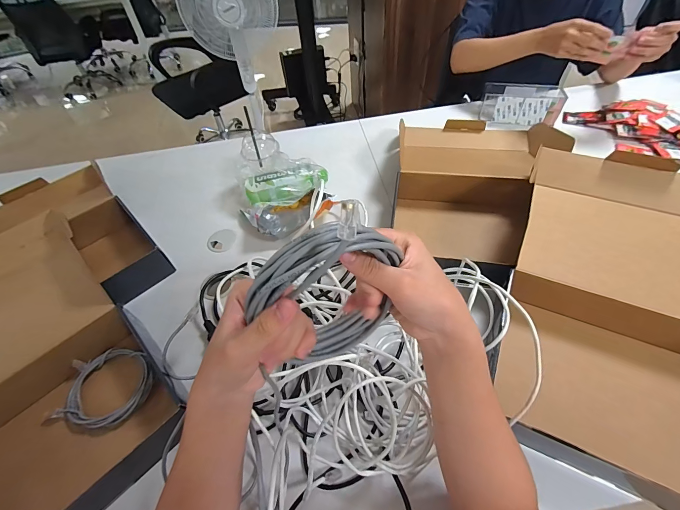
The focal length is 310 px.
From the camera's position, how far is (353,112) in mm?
2500

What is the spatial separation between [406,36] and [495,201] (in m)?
1.285

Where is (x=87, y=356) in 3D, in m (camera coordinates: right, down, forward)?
(-0.432, 0.174, 0.535)

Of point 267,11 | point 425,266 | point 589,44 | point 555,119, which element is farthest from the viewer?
point 267,11

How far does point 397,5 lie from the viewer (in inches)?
56.18

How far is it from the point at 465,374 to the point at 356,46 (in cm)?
234.3

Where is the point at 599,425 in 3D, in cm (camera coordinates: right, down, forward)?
(36.9, 24.3, 44.5)

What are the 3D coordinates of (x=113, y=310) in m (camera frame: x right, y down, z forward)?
(-0.386, 0.095, 0.533)

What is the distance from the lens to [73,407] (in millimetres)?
484

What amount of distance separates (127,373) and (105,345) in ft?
0.222

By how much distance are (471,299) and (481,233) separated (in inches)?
12.22

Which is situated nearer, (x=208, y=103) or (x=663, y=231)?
(x=663, y=231)

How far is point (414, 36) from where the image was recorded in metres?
1.533

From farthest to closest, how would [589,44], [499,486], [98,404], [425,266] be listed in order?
[589,44] > [98,404] > [499,486] > [425,266]

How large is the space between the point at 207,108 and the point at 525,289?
194.3 centimetres

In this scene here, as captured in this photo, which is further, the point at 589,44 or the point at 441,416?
the point at 589,44

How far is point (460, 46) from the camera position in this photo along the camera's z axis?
3.149ft

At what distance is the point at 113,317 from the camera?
21.04 inches

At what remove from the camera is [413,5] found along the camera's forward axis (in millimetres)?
1437

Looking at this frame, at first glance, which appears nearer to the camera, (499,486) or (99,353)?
(499,486)

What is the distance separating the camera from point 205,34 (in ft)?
5.192

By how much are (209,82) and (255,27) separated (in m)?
0.408

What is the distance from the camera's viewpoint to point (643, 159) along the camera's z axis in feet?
1.894
